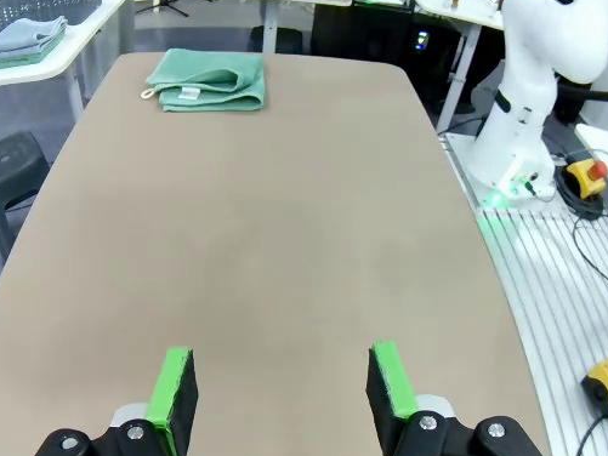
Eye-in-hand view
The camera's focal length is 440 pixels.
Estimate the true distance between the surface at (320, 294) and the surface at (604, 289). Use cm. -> About 62.8 cm.
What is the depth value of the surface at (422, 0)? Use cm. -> About 165.4 cm.
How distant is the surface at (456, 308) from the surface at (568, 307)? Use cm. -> About 36.3 cm.
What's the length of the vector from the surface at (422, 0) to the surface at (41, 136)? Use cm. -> About 203.6 cm.
